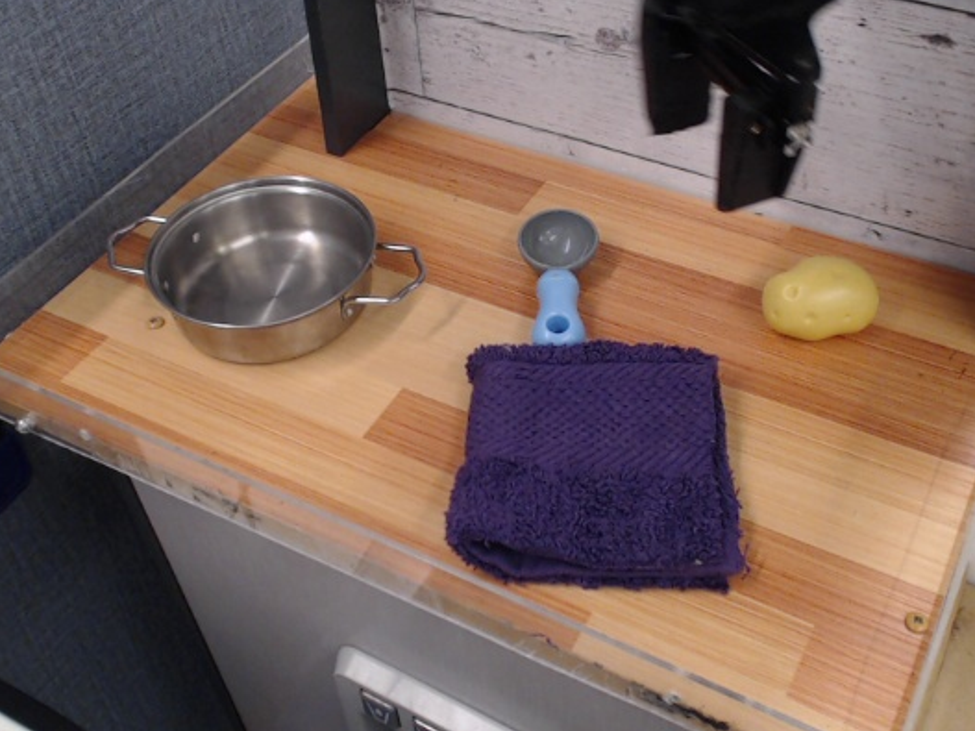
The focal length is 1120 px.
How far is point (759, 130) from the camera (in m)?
0.372
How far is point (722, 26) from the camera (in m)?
0.371
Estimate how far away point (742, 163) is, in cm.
38.2
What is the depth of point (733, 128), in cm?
37.6
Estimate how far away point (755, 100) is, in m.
0.366
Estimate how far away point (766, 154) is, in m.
0.394
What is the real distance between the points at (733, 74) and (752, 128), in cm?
2.6
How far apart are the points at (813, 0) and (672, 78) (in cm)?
6.7
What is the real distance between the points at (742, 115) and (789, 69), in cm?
2.2
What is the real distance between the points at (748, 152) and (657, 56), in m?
0.066
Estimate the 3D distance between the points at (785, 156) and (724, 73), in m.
0.036
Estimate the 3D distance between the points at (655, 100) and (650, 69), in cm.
1.3
